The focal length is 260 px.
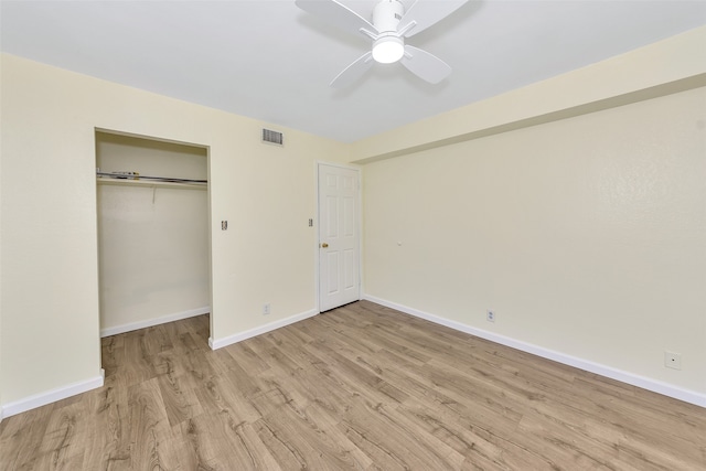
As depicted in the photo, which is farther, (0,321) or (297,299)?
(297,299)

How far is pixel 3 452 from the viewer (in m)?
1.56

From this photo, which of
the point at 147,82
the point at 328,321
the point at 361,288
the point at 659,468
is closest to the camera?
the point at 659,468

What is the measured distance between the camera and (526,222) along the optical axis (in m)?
2.63

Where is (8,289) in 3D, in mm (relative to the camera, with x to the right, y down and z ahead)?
(-2473, 388, 1861)

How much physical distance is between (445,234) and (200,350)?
122 inches

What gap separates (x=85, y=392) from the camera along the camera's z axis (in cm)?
210

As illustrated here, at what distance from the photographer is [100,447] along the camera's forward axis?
5.26ft

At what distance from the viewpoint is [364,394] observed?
6.81 ft

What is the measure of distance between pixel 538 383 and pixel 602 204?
1616 millimetres

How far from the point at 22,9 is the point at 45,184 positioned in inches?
44.2

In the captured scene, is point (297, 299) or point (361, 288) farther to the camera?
point (361, 288)

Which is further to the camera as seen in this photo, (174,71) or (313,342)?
(313,342)

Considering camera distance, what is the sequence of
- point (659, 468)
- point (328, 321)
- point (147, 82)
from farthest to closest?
point (328, 321), point (147, 82), point (659, 468)

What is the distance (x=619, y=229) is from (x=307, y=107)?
10.0 ft

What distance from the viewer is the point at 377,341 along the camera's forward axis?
2938 mm

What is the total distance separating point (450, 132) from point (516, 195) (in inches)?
38.0

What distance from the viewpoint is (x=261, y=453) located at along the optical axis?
1563 millimetres

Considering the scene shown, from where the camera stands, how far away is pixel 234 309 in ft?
9.62

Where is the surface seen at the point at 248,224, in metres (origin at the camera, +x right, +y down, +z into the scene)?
(-1.22, -0.13, 3.03)

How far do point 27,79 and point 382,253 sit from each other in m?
3.83

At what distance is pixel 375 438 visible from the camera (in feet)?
5.44

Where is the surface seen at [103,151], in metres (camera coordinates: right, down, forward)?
(-2.81, -0.94, 2.92)
